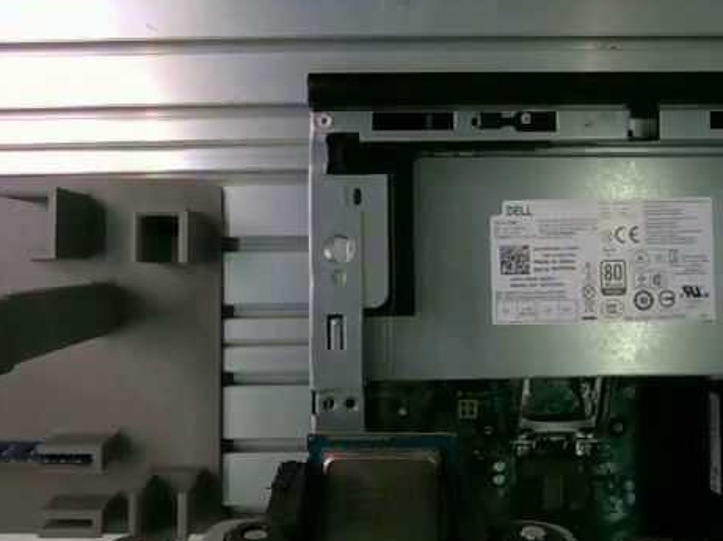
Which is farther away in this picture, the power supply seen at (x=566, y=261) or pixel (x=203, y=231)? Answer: Pixel (x=203, y=231) is more distant.
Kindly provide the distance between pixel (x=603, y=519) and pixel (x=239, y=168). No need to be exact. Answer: About 29 centimetres apart.
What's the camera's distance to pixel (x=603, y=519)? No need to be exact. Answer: I'd estimate 36 centimetres.
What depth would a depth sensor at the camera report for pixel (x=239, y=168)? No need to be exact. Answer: Its depth is about 37 centimetres.
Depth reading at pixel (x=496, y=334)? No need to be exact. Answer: About 21 centimetres from the camera.
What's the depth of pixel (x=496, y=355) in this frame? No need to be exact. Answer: Close to 22 centimetres.
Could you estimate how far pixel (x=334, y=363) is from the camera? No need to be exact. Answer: 20 centimetres.
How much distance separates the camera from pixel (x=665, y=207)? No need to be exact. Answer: That's 22 centimetres.
